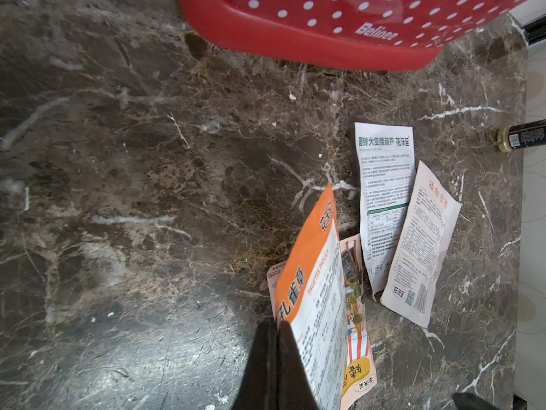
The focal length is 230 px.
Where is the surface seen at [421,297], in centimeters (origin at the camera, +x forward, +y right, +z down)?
(28.8, 18.6, 10.9)

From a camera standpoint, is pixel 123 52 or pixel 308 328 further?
pixel 123 52

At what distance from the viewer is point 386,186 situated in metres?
0.259

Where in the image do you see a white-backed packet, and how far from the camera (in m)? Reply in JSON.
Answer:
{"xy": [387, 199], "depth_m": 0.260}

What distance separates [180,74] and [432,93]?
0.319 metres

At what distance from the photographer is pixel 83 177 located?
0.460ft

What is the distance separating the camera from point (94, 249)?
0.470 feet

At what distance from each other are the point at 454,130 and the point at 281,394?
0.407 metres

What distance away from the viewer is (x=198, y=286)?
0.566 feet

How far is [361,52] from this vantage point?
200 millimetres

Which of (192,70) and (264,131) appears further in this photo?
(264,131)

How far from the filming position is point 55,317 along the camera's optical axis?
13.5cm

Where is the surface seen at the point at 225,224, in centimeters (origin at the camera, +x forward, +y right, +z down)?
(18.1, -3.8, 1.5)

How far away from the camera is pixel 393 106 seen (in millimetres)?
272

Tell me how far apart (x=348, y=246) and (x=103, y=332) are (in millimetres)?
210

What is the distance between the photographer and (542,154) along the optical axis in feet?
1.569

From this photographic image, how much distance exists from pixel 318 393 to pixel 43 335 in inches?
6.24

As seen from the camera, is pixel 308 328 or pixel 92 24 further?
pixel 92 24
